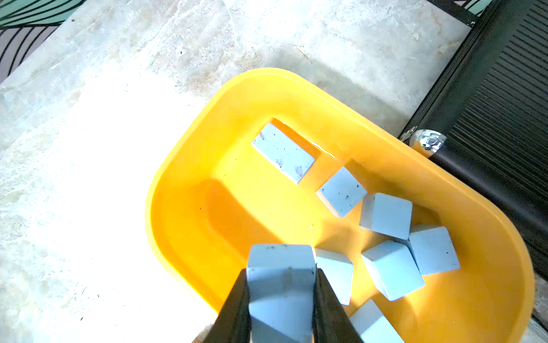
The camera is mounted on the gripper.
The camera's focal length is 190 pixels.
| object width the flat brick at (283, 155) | 2.9 centimetres. |
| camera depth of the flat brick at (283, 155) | 18.5 centimetres. |
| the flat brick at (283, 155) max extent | 5.8 centimetres. |
